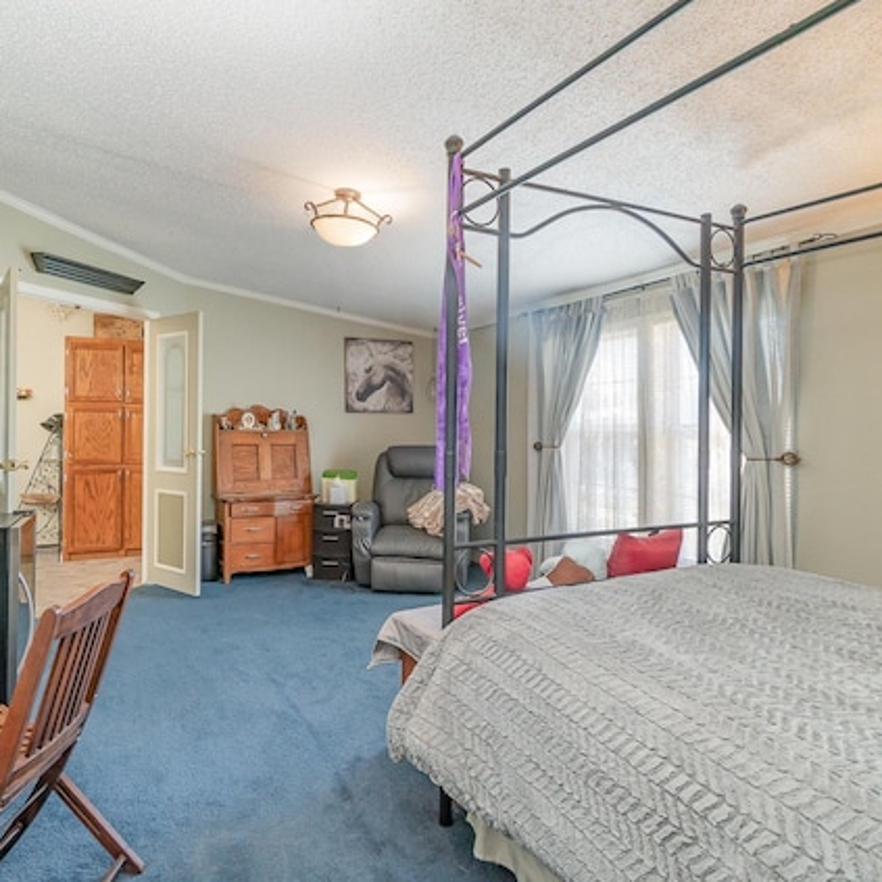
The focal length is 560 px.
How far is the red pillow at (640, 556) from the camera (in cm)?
269.5
